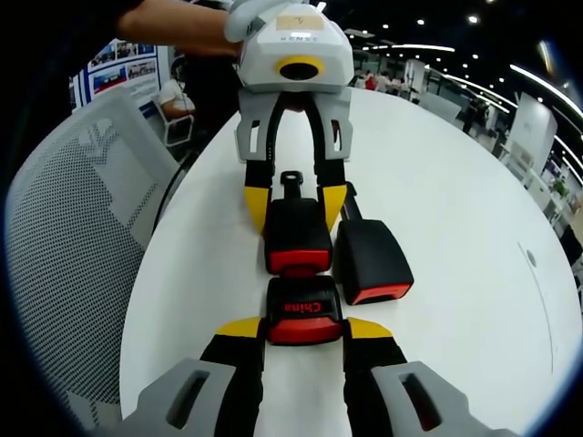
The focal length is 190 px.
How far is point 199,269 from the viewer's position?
15.9cm

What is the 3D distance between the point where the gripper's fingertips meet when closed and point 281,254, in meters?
0.046

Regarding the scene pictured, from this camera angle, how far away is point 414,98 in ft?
11.027

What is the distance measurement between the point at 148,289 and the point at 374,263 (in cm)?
20.3

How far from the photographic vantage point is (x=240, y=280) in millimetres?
155

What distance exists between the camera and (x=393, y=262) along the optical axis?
0.133m

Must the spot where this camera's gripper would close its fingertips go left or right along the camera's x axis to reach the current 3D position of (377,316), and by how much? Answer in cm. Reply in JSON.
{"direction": "right", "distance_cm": 6.1}

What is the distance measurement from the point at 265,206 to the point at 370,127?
42.3 centimetres

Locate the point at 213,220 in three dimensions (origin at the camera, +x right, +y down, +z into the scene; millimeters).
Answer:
(-92, -6, 200)

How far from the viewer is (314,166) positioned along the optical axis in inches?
6.61

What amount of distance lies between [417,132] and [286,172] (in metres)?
0.522

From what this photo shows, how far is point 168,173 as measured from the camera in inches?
9.63

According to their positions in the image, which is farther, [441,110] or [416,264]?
[441,110]

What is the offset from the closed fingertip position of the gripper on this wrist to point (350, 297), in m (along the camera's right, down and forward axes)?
(0.035, -0.009, 0.007)

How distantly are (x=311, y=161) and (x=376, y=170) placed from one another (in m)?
0.105

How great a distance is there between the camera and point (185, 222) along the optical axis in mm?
197

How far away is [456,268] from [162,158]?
16.49 inches

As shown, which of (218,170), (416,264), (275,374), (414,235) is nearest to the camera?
(275,374)

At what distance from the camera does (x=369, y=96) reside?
892 millimetres

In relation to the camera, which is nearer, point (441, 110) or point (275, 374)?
point (275, 374)

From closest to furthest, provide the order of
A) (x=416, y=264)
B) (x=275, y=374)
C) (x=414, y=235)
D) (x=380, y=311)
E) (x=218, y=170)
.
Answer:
(x=275, y=374) → (x=380, y=311) → (x=416, y=264) → (x=414, y=235) → (x=218, y=170)

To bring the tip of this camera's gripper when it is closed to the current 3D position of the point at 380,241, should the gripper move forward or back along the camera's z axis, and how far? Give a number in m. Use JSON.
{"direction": "forward", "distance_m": 0.022}

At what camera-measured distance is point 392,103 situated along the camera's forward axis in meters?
0.857

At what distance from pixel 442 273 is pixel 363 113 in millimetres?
589

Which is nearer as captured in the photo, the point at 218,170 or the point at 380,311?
the point at 380,311

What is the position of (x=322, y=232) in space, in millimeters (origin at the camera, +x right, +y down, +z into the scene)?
(20, 5, 153)

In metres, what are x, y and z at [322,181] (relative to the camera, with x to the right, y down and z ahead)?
(0.022, -0.039, 0.166)
